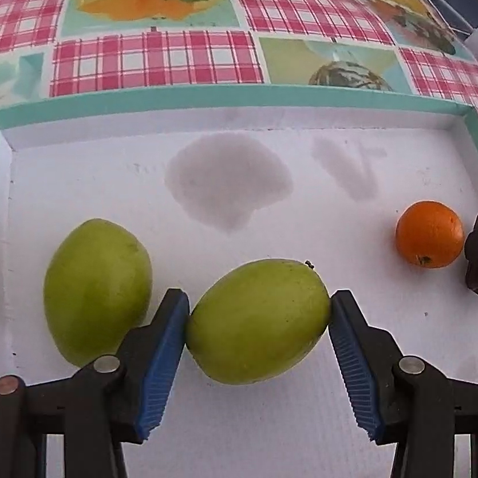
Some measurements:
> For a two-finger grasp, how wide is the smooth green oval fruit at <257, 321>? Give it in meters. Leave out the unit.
0.049
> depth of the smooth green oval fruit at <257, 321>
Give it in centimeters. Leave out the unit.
9.8
